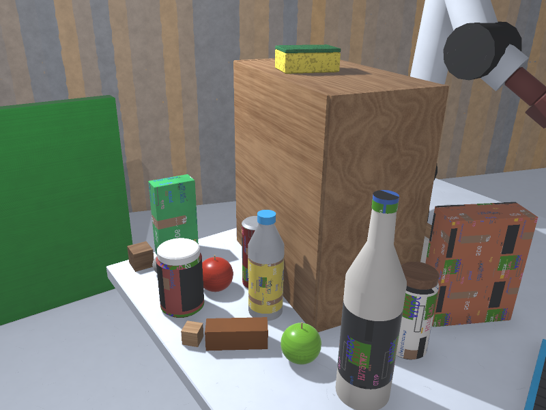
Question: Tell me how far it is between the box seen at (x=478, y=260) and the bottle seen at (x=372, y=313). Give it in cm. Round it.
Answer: Straight line: 28 centimetres.

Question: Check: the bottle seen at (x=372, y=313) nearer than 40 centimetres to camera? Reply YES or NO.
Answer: NO

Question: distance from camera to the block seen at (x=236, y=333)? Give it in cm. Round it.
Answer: Depth: 74 centimetres.

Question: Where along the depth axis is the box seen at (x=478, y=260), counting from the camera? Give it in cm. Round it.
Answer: The box seen at (x=478, y=260) sits about 77 centimetres away.

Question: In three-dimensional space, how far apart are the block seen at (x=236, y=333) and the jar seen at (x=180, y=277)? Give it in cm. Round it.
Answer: It's about 13 centimetres.

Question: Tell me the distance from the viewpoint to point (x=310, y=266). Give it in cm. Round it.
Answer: Around 76 centimetres.

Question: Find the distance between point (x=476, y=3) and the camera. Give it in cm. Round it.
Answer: 87 centimetres, roughly.

